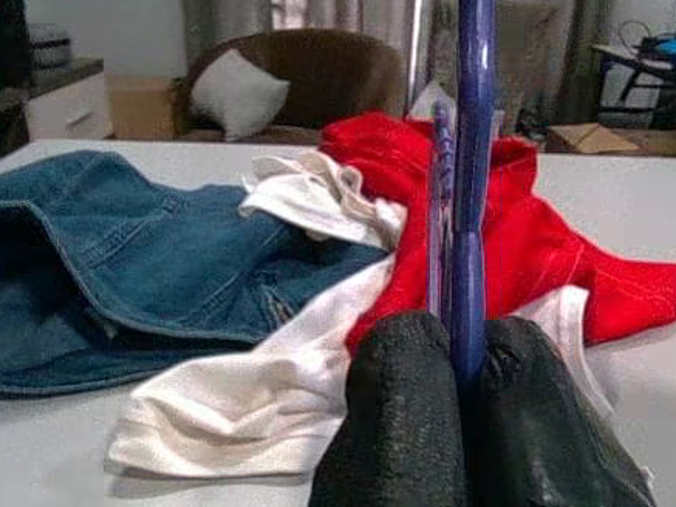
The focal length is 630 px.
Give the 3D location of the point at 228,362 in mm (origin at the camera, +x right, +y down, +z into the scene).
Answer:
(-50, 50, 291)

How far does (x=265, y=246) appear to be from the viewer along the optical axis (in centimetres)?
42.7

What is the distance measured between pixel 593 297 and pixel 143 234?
0.292 meters

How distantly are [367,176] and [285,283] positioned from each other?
122mm

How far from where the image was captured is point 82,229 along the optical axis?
16.07 inches

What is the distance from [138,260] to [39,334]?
0.079 meters

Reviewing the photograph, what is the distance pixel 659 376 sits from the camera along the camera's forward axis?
1.122ft

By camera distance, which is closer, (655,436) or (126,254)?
(655,436)

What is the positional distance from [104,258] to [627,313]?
12.70 inches

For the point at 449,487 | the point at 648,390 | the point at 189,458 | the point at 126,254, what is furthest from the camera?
the point at 126,254

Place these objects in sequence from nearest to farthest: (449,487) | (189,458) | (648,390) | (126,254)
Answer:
(449,487) < (189,458) < (648,390) < (126,254)

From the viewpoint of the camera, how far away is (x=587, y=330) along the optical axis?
0.363 metres

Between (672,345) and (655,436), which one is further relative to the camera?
(672,345)

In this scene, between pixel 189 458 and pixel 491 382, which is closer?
pixel 491 382

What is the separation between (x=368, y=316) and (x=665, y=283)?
0.243m

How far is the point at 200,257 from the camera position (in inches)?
15.92

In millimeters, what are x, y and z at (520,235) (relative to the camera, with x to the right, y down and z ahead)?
(98, -9, 330)

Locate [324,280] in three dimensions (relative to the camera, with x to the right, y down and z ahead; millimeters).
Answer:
(-9, 18, 402)

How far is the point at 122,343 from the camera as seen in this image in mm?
343

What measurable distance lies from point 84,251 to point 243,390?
0.508 ft

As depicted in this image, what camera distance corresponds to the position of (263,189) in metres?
0.467

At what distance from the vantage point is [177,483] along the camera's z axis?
268mm

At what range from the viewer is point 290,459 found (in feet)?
0.883
